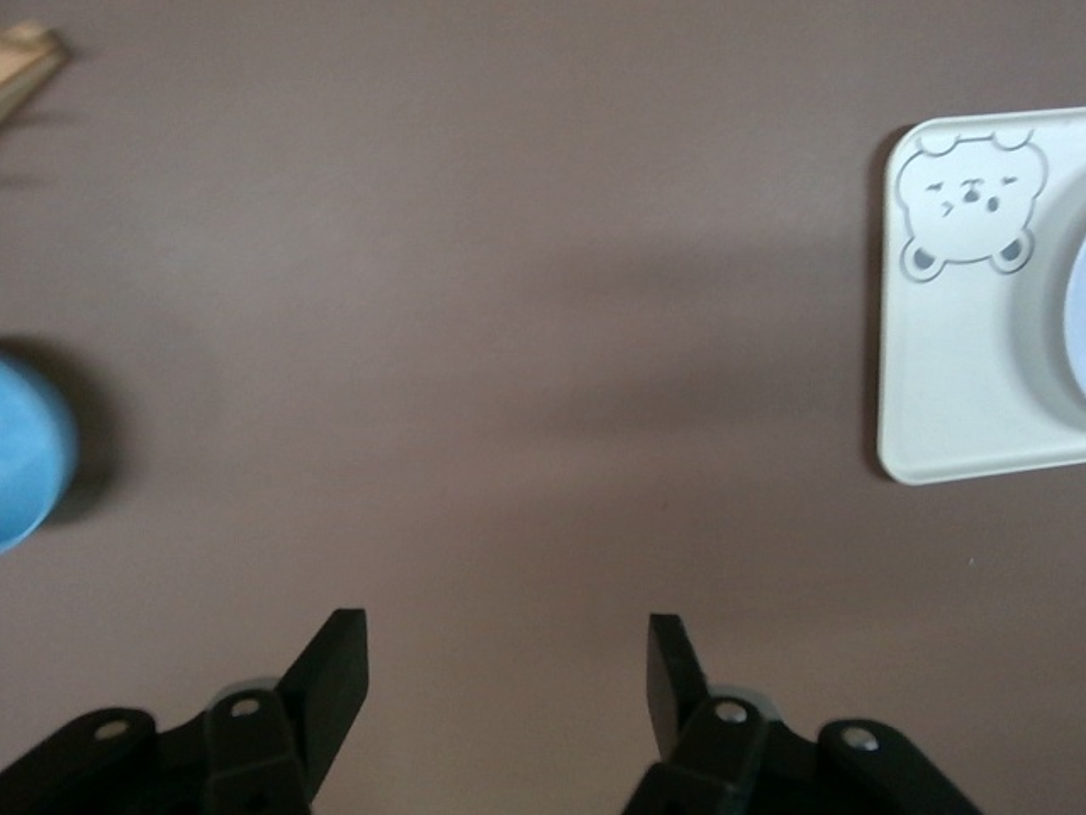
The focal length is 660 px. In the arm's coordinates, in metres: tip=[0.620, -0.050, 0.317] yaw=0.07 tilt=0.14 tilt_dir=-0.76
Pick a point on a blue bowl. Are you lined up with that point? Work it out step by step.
Blue bowl: pixel (39, 442)
Spot straight below the gripper: (491, 417)
Gap right in the image ≈ -0.299 m
Gap up in the image ≈ -0.003 m
Image right, in the arm's axes = (cos(yaw), sin(yaw)) = (cos(0.07), sin(0.07)) = (0.998, 0.070)
Image up, in the arm's axes = (-sin(yaw), cos(yaw)) = (-0.070, 0.998)
Move = gap right × image right + gap up × image up = -0.299 × (0.998, 0.070) + (-0.003) × (-0.070, 0.998) = (-0.298, -0.024) m
Target = tip + move = (0.620, -0.050) + (-0.298, -0.024) = (0.322, -0.074) m
Length of the move = √((-0.298)² + (-0.024)²) = 0.299 m
Lined up (within 0.02 m)? 0.299 ≥ 0.02, so no
